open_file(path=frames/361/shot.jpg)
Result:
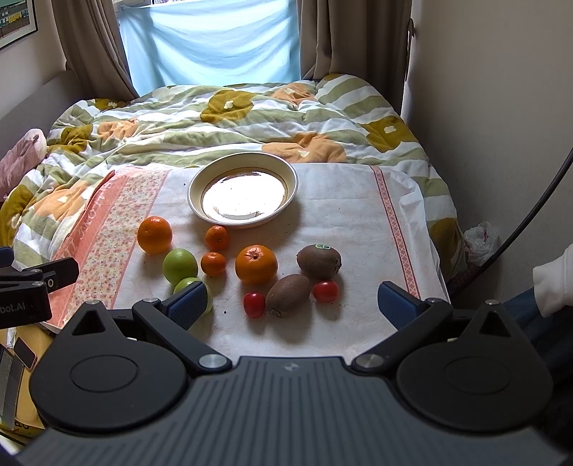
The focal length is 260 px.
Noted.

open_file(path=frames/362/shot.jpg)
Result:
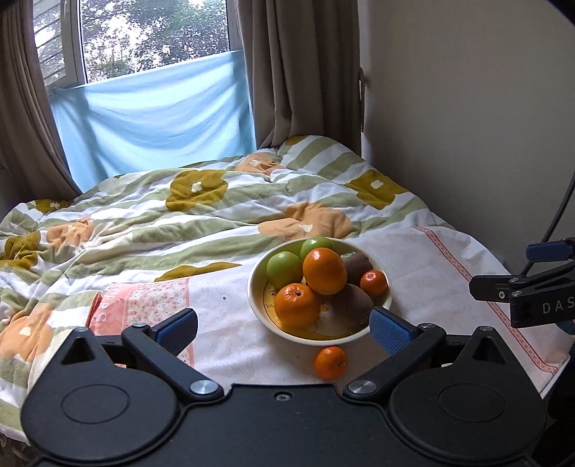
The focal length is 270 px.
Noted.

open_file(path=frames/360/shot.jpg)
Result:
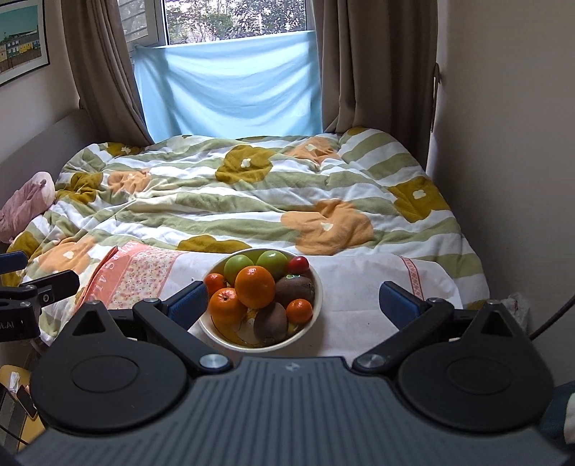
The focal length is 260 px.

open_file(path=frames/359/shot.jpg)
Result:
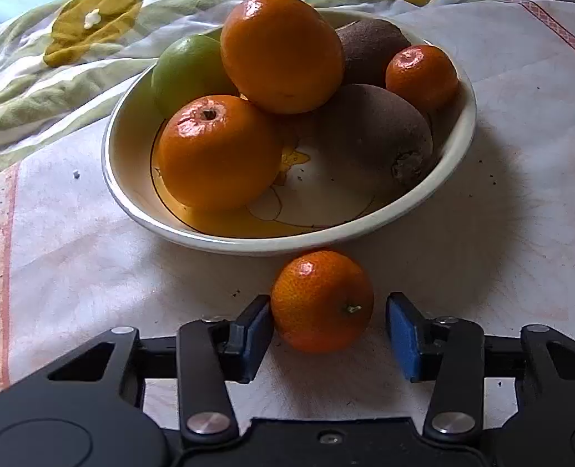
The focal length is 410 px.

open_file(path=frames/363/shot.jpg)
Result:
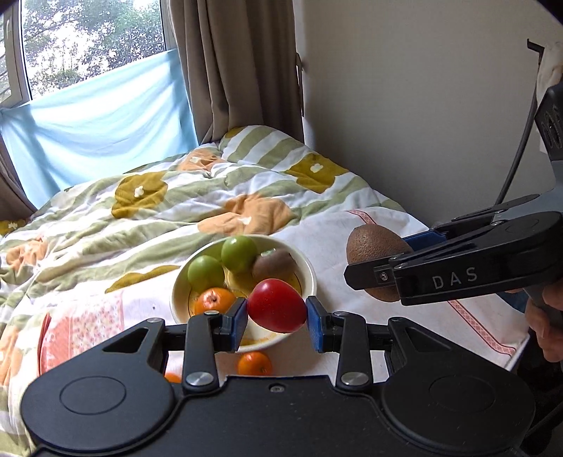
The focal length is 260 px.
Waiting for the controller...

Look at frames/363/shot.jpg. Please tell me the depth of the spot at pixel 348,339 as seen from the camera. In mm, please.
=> approximately 85 millimetres
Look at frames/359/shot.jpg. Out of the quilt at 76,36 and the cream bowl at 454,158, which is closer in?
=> the cream bowl
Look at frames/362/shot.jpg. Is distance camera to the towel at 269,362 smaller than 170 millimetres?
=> no
